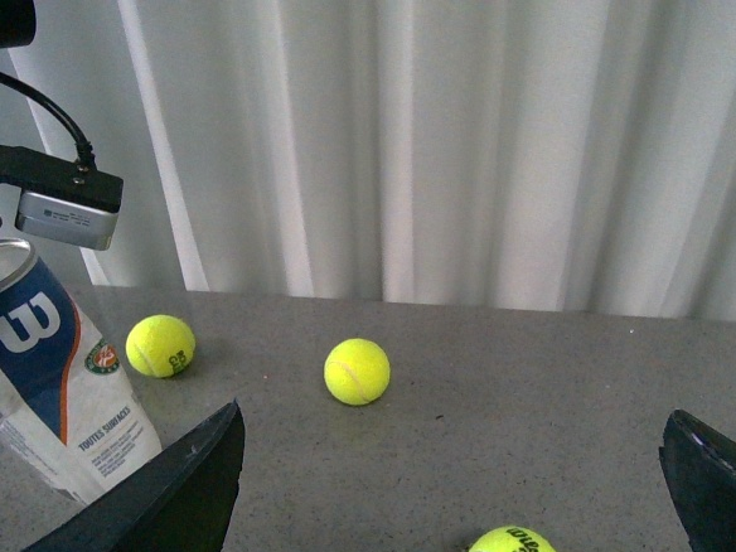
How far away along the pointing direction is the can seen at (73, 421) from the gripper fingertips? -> 146mm.
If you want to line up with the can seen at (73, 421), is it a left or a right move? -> Left.
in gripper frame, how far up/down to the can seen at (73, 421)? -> 137mm down.
